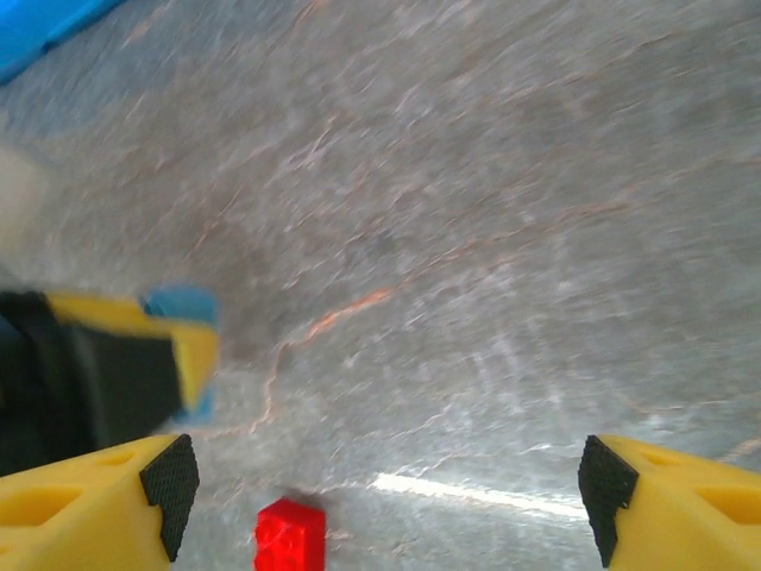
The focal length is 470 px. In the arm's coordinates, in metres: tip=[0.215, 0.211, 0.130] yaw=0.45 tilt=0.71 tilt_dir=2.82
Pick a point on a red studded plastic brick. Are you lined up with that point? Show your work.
Red studded plastic brick: pixel (289, 535)
Spot straight below the gripper: (533, 370)
Offset right in the image ≈ -0.116 m
Offset up in the image ≈ -0.090 m
Image right, in the arm's axes = (cos(yaw), sin(yaw)) = (cos(0.45), sin(0.45)) = (0.900, 0.435)
Image up, in the arm's axes = (-sin(yaw), cos(yaw)) = (-0.435, 0.900)
Move = offset right * image right + offset up * image up = -0.116 * (0.900, 0.435) + (-0.090) * (-0.435, 0.900) = (-0.065, -0.131) m
New position = tip + move = (0.215, 0.211) + (-0.065, -0.131) = (0.150, 0.080) m
Distance to move = sqrt((-0.065)^2 + (-0.131)^2) = 0.146 m
Lined up (within 0.02 m)? 0.146 >= 0.02, so no
